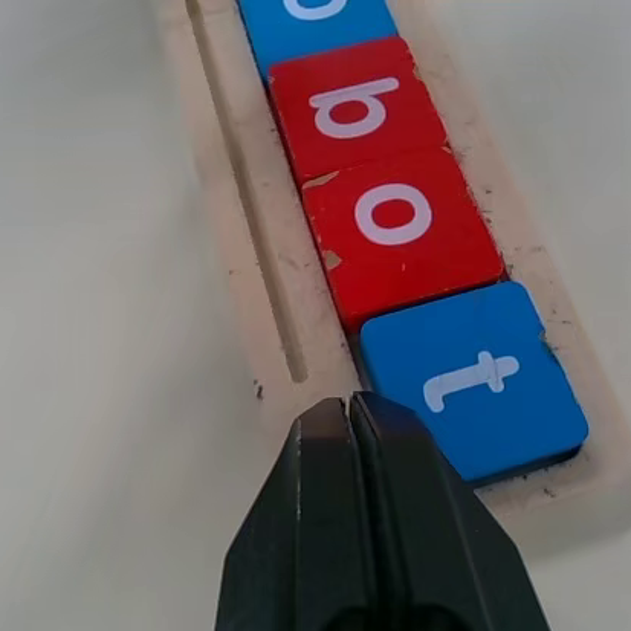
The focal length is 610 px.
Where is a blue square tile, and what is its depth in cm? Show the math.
Position in the image: (468, 359)
Edges: (443, 299), (504, 474)
Span in the image = √((504 − 443)² + (474 − 299)²) = 185 px
Physical span ≈ 3.2 cm
Distance from the camera = focal length × physical span / span in the image = 610 × 3.2 / 185 = 10.6 cm
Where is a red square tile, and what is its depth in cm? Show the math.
Position in the image: (352, 106)
Edges: (282, 126), (423, 87)
Span in the image = √((423 − 282)² + (126 − 87)²) = 146 px
Physical span ≈ 3.1 cm
Distance from the camera = focal length × physical span / span in the image = 610 × 3.1 / 146 = 13.0 cm
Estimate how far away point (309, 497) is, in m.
0.07
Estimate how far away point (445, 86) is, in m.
0.13
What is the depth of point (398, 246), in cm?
11.1
